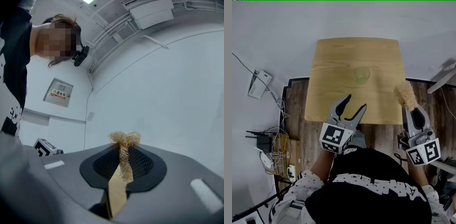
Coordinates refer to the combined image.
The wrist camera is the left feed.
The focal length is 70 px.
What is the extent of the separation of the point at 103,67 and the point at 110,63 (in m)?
0.29

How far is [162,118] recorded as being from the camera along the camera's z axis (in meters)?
0.49

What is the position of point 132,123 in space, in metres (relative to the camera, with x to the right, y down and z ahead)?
(0.225, 0.127, 0.709)

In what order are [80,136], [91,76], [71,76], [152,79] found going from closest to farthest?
[152,79], [80,136], [71,76], [91,76]

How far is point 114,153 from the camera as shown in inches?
3.24

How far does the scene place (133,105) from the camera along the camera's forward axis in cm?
75.1

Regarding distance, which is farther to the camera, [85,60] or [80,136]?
[85,60]

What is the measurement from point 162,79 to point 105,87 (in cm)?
103.5

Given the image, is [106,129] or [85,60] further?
[85,60]

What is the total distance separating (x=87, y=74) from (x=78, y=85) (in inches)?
23.80

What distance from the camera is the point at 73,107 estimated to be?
123.6 cm

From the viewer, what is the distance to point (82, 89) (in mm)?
1526

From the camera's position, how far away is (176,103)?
16.34 inches

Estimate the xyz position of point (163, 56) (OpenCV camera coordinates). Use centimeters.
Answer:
(64.5, -75.6, 54.3)

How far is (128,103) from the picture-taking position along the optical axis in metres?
0.81

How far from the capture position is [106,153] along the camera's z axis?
0.07 m

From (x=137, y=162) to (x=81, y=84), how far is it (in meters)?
1.83
